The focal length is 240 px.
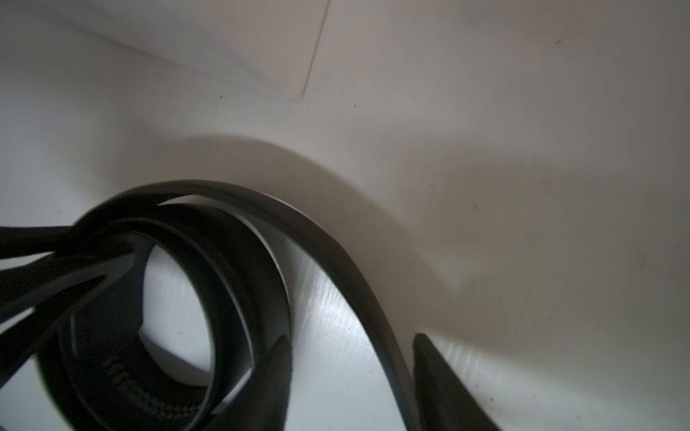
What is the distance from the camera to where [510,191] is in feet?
0.361

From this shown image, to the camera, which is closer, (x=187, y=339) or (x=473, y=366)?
(x=473, y=366)

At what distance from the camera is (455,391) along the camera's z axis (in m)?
0.067

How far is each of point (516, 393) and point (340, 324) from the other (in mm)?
91

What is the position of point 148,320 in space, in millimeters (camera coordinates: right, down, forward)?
(-136, 68, 165)

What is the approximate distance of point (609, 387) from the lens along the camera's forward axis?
109 millimetres

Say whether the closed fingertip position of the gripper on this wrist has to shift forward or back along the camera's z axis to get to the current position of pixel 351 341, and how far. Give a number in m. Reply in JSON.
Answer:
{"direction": "forward", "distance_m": 0.040}

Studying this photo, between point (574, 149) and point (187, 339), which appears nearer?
point (574, 149)

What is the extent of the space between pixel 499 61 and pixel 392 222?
0.082 metres

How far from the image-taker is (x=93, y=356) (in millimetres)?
145

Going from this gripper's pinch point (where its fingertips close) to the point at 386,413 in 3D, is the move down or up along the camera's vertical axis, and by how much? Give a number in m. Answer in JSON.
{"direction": "down", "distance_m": 0.053}

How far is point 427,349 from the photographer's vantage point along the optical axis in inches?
3.31

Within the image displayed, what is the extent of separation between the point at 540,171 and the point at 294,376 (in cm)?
16.3

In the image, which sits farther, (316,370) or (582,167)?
(316,370)

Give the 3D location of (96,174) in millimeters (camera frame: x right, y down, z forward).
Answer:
(-170, -24, 163)

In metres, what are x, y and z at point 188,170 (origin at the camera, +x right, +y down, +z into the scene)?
(-0.095, -0.024, 0.146)

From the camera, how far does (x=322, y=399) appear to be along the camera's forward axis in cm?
14.1

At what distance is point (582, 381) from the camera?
11.1 cm

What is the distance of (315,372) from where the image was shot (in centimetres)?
14.1

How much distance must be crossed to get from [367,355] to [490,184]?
104 millimetres

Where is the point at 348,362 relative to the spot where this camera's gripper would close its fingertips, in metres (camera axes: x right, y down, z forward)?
(0.000, 0.028, 0.041)

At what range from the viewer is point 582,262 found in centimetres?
10.7

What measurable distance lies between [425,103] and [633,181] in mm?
90

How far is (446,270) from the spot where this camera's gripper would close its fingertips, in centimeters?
6.0

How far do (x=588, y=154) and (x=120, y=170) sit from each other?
25.7cm
